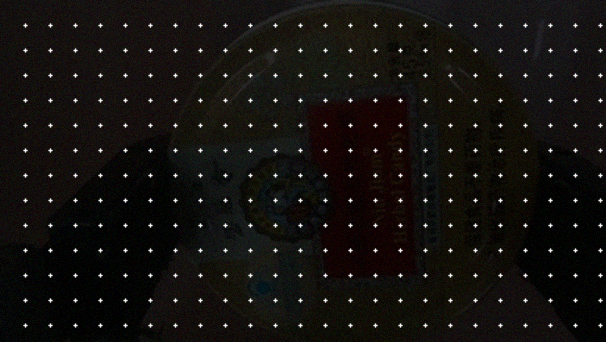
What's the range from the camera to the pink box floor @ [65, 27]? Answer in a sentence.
From the lens, the pink box floor @ [65, 27] is about 18.6 cm away.
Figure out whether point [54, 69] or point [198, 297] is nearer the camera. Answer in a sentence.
In this photo, of point [198, 297] and point [54, 69], the one closer to the camera is point [54, 69].
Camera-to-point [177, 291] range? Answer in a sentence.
The camera sees point [177, 291] at a depth of 23.0 cm.
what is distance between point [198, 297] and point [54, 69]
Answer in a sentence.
Taking depth into account, point [198, 297] and point [54, 69] are 12.7 cm apart.
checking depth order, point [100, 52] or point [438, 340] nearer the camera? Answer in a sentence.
When point [100, 52] and point [438, 340] are compared by distance to the camera, the closer is point [100, 52].
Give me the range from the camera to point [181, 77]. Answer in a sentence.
In this image, the depth of point [181, 77] is roughly 19.1 cm.
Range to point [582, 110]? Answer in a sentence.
Judging by eye, point [582, 110] is 18.2 cm from the camera.
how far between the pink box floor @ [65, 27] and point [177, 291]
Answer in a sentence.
A straight line from the pink box floor @ [65, 27] to point [177, 291] would be 13.4 cm long.
